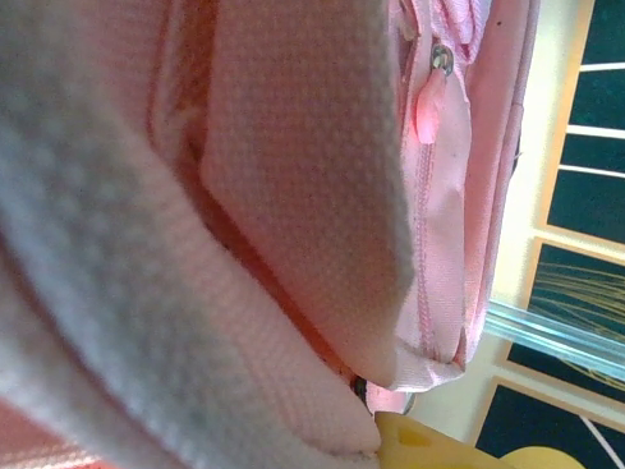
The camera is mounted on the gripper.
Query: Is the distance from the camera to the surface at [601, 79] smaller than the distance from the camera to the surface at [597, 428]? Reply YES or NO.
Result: YES
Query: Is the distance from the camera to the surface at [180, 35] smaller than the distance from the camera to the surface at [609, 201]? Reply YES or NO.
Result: YES
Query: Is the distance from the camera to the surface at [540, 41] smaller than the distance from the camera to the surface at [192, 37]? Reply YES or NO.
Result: NO
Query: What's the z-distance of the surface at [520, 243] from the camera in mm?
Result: around 662 millimeters
